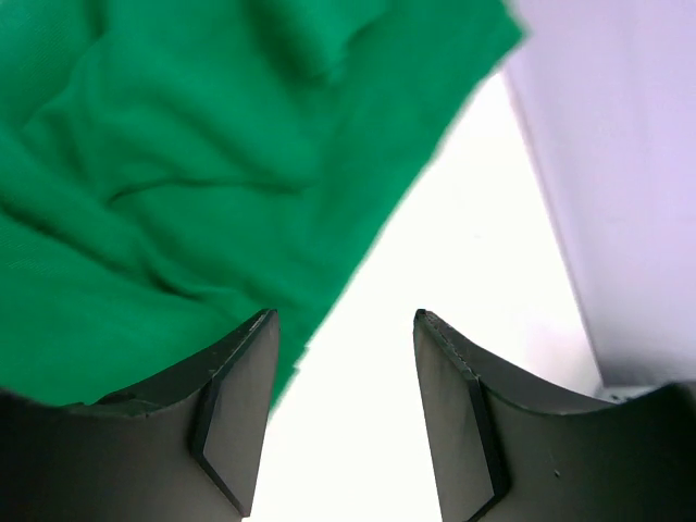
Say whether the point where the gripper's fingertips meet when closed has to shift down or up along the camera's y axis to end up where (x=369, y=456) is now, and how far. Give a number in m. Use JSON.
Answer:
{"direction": "down", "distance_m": 0.097}

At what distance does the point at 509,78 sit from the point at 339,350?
0.241 m

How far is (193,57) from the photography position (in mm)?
175

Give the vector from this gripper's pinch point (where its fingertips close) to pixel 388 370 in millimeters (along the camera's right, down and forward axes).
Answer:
(27, 47, 112)

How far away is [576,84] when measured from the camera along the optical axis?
0.310 metres

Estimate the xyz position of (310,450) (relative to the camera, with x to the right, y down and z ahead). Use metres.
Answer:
(-0.018, 0.102, 0.228)

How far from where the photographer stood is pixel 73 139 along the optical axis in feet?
0.491

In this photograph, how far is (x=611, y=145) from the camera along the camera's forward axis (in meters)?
0.324

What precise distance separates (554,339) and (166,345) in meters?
0.348

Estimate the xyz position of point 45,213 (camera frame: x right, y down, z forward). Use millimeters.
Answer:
(-100, -15, 142)

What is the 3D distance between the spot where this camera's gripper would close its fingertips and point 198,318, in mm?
69

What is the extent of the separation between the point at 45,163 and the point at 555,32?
1.042ft

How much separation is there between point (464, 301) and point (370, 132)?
0.463 feet

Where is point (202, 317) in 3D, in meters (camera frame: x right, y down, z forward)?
(-0.060, 0.024, 0.181)

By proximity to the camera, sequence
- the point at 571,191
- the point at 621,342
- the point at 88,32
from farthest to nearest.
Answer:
the point at 621,342, the point at 571,191, the point at 88,32

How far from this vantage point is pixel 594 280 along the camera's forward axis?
1.379ft

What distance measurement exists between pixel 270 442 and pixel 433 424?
0.407 ft

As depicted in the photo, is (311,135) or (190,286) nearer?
(190,286)

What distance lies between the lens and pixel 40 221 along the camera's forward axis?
142mm

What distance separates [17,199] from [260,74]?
0.360ft

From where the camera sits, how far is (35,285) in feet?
0.468

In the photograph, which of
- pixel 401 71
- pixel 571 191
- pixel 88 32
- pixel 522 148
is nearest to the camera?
pixel 88 32

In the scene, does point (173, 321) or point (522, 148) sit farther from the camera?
point (522, 148)

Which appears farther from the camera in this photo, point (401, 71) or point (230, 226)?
point (401, 71)

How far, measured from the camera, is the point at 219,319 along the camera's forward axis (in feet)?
0.610

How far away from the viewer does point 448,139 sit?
0.279 meters

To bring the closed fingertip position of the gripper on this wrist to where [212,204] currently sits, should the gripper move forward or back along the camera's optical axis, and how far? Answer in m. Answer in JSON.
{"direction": "forward", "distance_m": 0.033}
